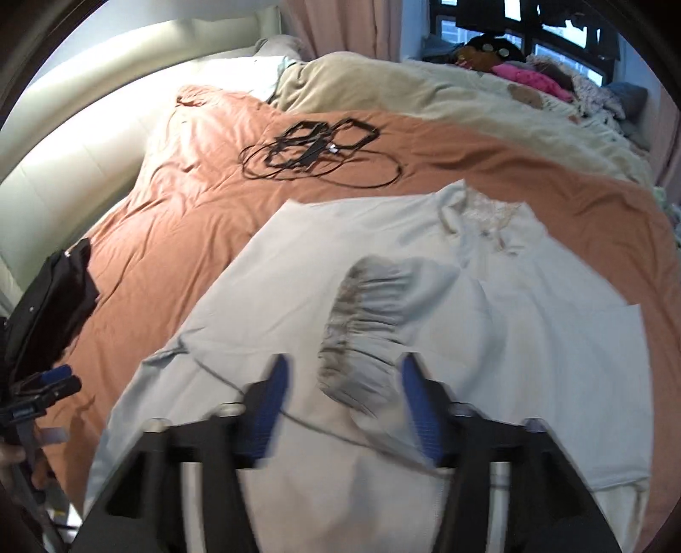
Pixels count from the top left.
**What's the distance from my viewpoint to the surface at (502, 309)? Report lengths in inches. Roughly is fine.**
11 in

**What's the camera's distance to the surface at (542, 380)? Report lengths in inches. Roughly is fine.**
8 in

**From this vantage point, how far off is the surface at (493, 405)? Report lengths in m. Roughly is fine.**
0.20 m

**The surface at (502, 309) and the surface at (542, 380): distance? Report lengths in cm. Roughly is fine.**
10 cm

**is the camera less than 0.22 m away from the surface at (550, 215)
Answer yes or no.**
no

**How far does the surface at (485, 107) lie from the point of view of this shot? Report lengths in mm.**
572 mm

